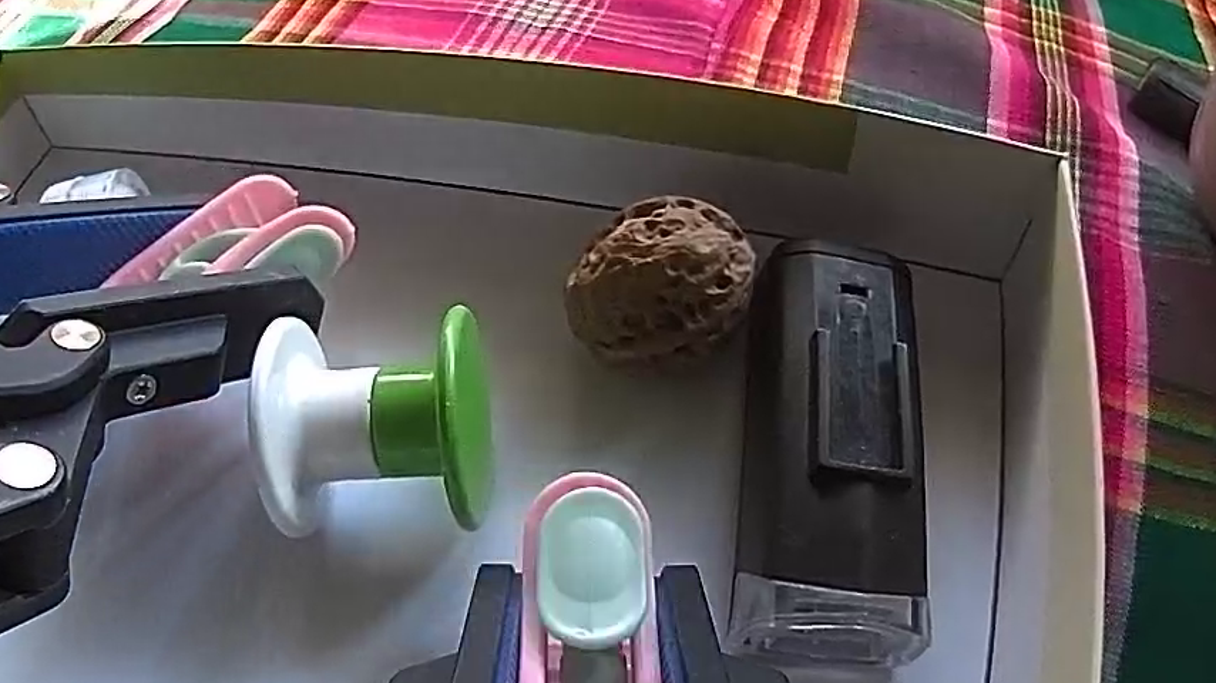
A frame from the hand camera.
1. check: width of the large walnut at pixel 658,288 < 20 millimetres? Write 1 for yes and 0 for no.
0
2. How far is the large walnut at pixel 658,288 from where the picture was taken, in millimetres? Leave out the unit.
130
